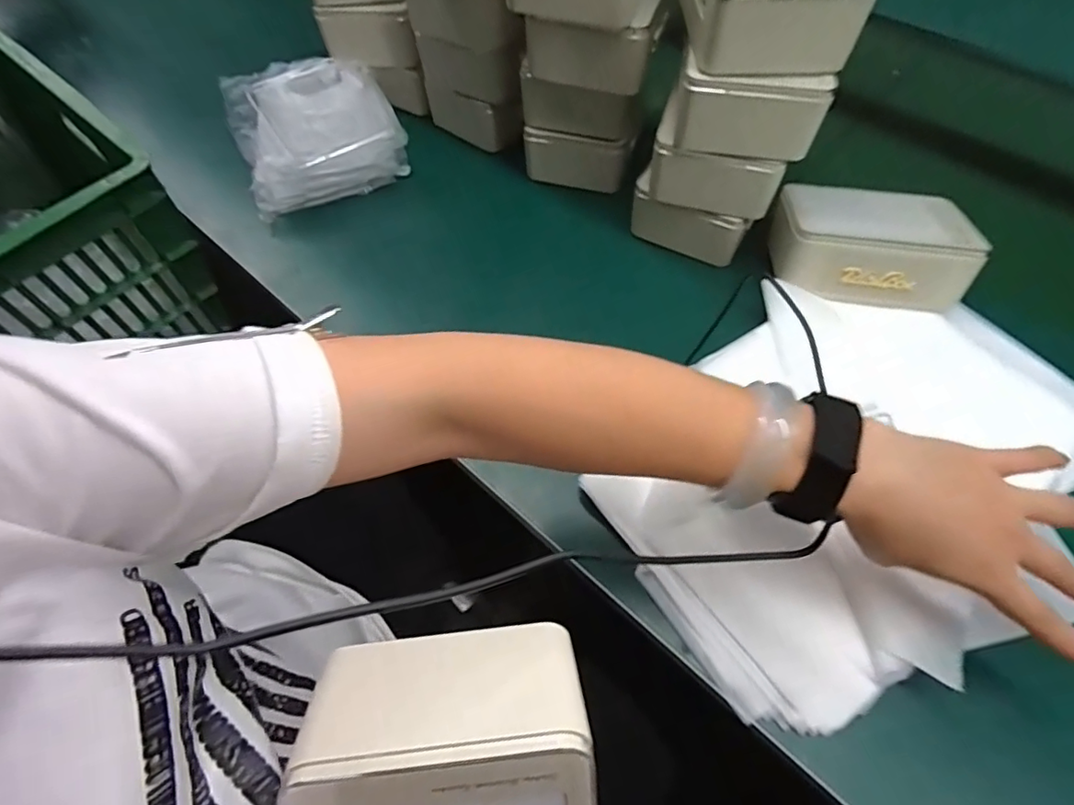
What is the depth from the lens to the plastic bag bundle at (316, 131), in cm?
60.9
